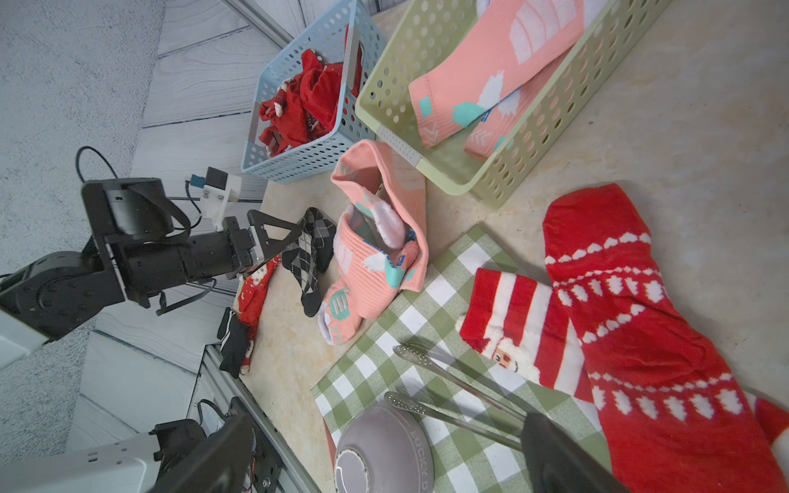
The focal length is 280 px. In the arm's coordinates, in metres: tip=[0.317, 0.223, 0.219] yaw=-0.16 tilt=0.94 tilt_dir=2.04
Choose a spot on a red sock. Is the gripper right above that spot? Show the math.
Red sock: at (686, 437)
Going straight down, the gripper lands at: (525, 372)
Offset right in the image ≈ 0.090 m
Offset up in the image ≈ -0.028 m
Image right, in the arm's axes = (cos(yaw), sin(yaw)) = (cos(-0.16), sin(-0.16)) = (0.987, -0.159)
Image up, in the arm's axes = (-sin(yaw), cos(yaw)) = (0.159, 0.987)
Move = offset right * image right + offset up * image up = 0.090 * (0.987, -0.159) + (-0.028) * (0.159, 0.987) = (0.084, -0.042) m
New position = tip + move = (0.317, 0.223) + (0.084, -0.042) = (0.401, 0.181) m
Length of the move = sqrt(0.084^2 + (-0.042)^2) = 0.094 m
Lined up (within 0.02 m)? 0.094 >= 0.02, so no
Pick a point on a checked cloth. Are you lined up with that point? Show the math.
Checked cloth: at (475, 464)
Going straight down, the gripper lands at: (525, 372)
Offset right in the image ≈ -0.056 m
Offset up in the image ≈ -0.081 m
Image right, in the arm's axes = (cos(yaw), sin(yaw)) = (cos(-0.16), sin(-0.16)) = (0.987, -0.159)
Image up, in the arm's axes = (-sin(yaw), cos(yaw)) = (0.159, 0.987)
Move = offset right * image right + offset up * image up = -0.056 * (0.987, -0.159) + (-0.081) * (0.159, 0.987) = (-0.068, -0.071) m
New position = tip + move = (0.317, 0.223) + (-0.068, -0.071) = (0.249, 0.152) m
Length of the move = sqrt((-0.068)^2 + (-0.071)^2) = 0.098 m
Lined up (within 0.02 m)? 0.098 >= 0.02, so no
